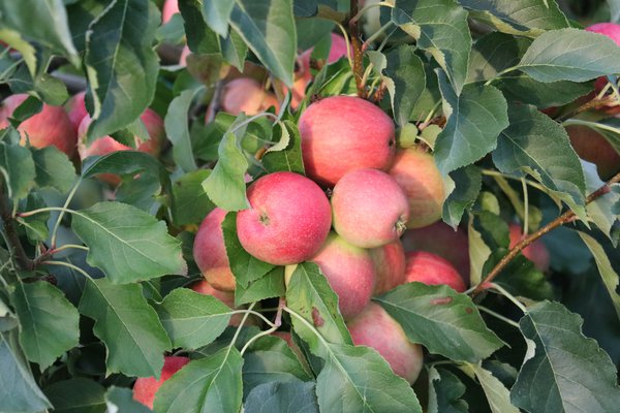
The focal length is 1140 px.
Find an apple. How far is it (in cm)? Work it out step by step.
Position in the image: (344, 138)
Opposite edges: (302, 145), (393, 130)
Size in pixels = sqrt((393 - 302)^2 + (145 - 130)^2) = 92 px
Real size: about 6.5 cm
Distance from the camera = focal length * real size / size in pixels = 1140 * 6.5 / 92 = 80.5 cm
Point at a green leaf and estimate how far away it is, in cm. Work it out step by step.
Position in the image: (440, 321)
Opposite edges: (386, 292), (496, 349)
Size in pixels = sqrt((496 - 386)^2 + (349 - 292)^2) = 124 px
Real size: about 8.8 cm
Distance from the camera = focal length * real size / size in pixels = 1140 * 8.8 / 124 = 80.9 cm
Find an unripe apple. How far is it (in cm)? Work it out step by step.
Position in the image: (284, 219)
Opposite edges: (250, 253), (317, 185)
Size in pixels = sqrt((317 - 250)^2 + (253 - 185)^2) = 95 px
Real size: about 6.4 cm
Distance from the camera = focal length * real size / size in pixels = 1140 * 6.4 / 95 = 76.8 cm
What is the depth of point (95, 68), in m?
0.660
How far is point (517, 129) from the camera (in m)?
0.817
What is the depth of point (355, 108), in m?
0.808
